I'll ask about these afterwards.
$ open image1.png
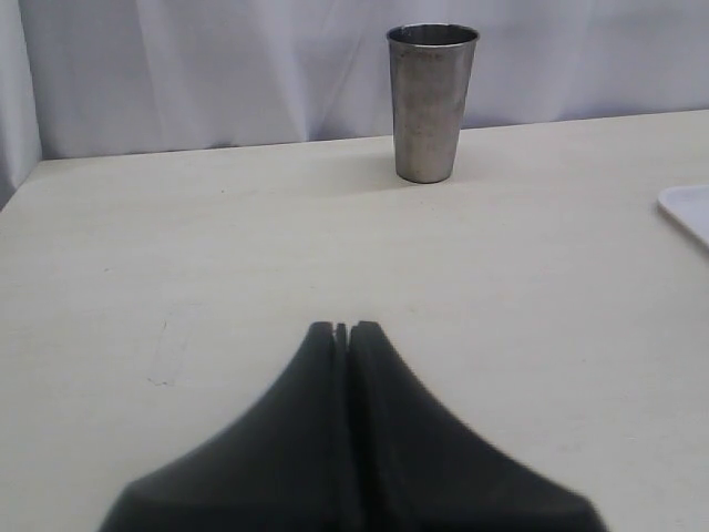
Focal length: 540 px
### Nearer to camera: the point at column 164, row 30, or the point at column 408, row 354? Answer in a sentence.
Checking the point at column 164, row 30 against the point at column 408, row 354, the one with less depth is the point at column 408, row 354.

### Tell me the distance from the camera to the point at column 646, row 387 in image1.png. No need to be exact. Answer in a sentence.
The point at column 646, row 387 in image1.png sits 340 mm from the camera.

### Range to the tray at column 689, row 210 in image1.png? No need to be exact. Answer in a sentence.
The distance from the camera to the tray at column 689, row 210 in image1.png is 512 mm.

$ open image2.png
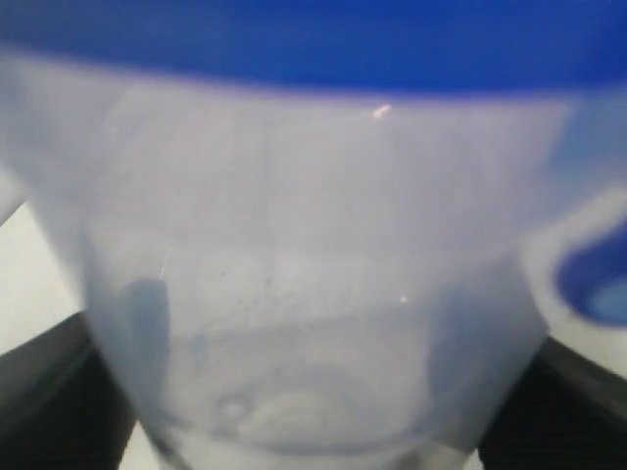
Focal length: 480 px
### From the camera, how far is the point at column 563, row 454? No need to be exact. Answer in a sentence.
The camera is separated from the point at column 563, row 454 by 77 mm.

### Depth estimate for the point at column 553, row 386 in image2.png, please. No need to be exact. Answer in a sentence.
The point at column 553, row 386 in image2.png appears at a camera distance of 79 mm.

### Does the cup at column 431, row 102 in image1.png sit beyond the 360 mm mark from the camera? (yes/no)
yes

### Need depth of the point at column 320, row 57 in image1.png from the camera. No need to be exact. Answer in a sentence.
The point at column 320, row 57 in image1.png is at a depth of 626 mm.

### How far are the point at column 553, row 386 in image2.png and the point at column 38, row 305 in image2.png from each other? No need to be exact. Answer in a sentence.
A straight line from the point at column 553, row 386 in image2.png to the point at column 38, row 305 in image2.png would be 327 mm long.

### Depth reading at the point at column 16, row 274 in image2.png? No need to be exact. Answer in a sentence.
Judging by eye, the point at column 16, row 274 in image2.png is 366 mm from the camera.

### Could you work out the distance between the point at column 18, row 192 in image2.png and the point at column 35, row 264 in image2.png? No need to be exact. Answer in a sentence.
Between the point at column 18, row 192 in image2.png and the point at column 35, row 264 in image2.png, the distance is 154 mm.

